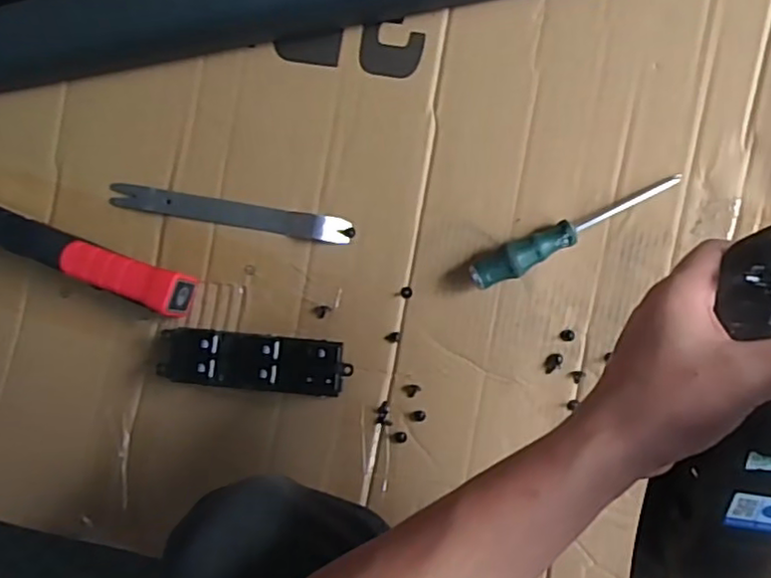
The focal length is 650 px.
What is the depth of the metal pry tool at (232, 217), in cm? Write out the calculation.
Edge pixels: (113, 196), (356, 234)
Real size across the line of sight ≈ 23.6 cm
Size in pixels = √((356 - 113)² + (234 - 196)²) = 246 px
Distance = focal length · real size / size in pixels = 650 · 23.6 / 246 = 62.4 cm
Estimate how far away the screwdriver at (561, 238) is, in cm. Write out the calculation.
Edge pixels: (468, 275), (679, 182)
Real size across the line of sight ≈ 20.0 cm
Size in pixels = √((679 - 468)² + (275 - 182)²) = 231 px
Distance = focal length · real size / size in pixels = 650 · 20.0 / 231 = 56.3 cm
